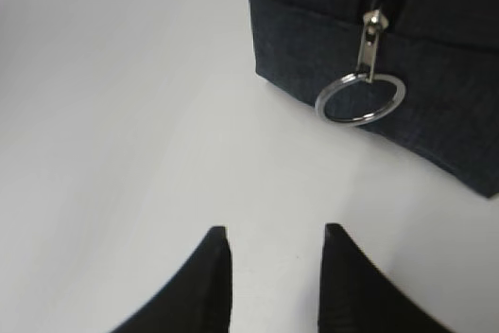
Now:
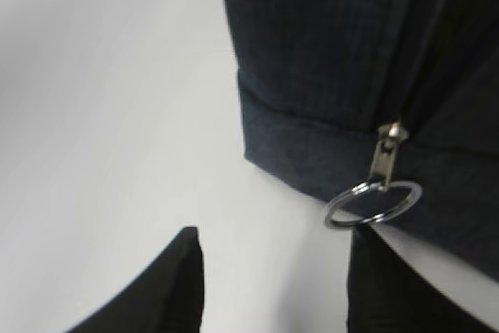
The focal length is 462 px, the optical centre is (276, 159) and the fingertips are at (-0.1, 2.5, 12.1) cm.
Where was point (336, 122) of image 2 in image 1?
[328, 11]
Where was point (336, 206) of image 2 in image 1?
[329, 102]
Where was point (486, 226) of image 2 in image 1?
[461, 128]
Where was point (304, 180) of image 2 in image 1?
[306, 85]
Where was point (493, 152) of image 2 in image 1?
[460, 41]
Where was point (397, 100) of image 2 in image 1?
out of view
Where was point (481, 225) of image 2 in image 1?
[457, 127]
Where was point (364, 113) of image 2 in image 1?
[350, 0]
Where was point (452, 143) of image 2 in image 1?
[424, 31]
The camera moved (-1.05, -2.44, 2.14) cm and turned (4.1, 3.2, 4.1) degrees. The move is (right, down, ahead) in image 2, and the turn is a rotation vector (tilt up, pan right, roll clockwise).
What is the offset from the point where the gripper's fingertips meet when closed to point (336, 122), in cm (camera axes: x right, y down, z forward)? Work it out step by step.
Same point in image 1: (328, 11)
Lens distortion: small
With the camera's turn undone = (328, 11) rotated by (-4.1, -3.2, -4.1) degrees = (292, 45)
Disparity in y = 45 − 122 = -77 px
Pixels from centre = 45 − 159 = -114 px
Depth = (focal length × move down − pixels from centre × move ahead) ÷ disparity = (462 × (-2.44) − (-114) × 2.14) ÷ (-77) = (-1127.28 − (-243.96)) ÷ (-77) = -883.32 ÷ (-77) = 11.5 cm
Right of the camera = (x − centre x) × depth ÷ focal length = (336 − 276) × 11.5 ÷ 462 = 1.5 cm
Down from the camera = (y − centre y) × depth ÷ focal length = (122 − 159) × 11.5 ÷ 462 = -0.9 cm
Offset = (right, down, depth) − fingertips = (1.5, -0.9, 11.5) − (-0.1, 2.5, 12.1) = (1.6, -3.4, -0.6) cm
Would closing now pinch that exact spot? no
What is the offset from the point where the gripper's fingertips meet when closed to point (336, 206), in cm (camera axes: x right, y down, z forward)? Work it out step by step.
Same point in image 1: (329, 102)
Lens distortion: small
With the camera's turn undone = (329, 102) rotated by (-4.1, -3.2, -4.1) degrees = (300, 133)
Disparity in y = 133 − 206 = -73 px
Pixels from centre = 133 − 159 = -26 px
Depth = (focal length × move down − pixels from centre × move ahead) ÷ disparity = (462 × (-2.44) − (-26) × 2.14) ÷ (-73) = (-1127.28 − (-55.64)) ÷ (-73) = -1071.64 ÷ (-73) = 14.7 cm
Right of the camera = (x − centre x) × depth ÷ focal length = (336 − 276) × 14.7 ÷ 462 = 1.9 cm
Down from the camera = (y − centre y) × depth ÷ focal length = (206 − 159) × 14.7 ÷ 462 = 1.5 cm
Offset = (right, down, depth) − fingertips = (1.9, 1.5, 14.7) − (-0.1, 2.5, 12.1) = (2.0, -1.0, 2.6) cm
Would closing now pinch that exact spot? no
